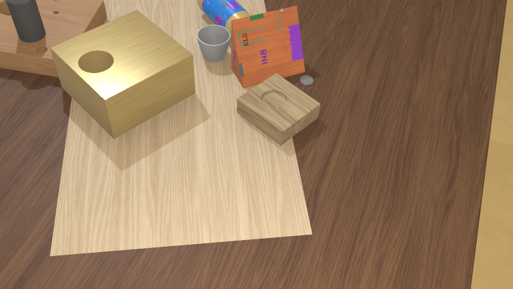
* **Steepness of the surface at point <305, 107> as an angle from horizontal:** 0 degrees
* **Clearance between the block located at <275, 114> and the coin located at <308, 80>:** 4 cm
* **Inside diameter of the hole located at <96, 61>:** 4 cm
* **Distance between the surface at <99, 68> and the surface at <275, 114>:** 25 cm
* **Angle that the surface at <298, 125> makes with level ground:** 89 degrees
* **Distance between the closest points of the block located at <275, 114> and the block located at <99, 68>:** 7 cm
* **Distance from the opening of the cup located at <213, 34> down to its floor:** 3 cm
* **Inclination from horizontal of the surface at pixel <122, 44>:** 0 degrees
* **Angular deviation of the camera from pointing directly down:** 41 degrees
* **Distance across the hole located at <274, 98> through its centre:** 4 cm
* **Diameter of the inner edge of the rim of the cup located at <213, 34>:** 5 cm
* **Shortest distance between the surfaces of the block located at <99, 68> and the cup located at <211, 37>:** 5 cm
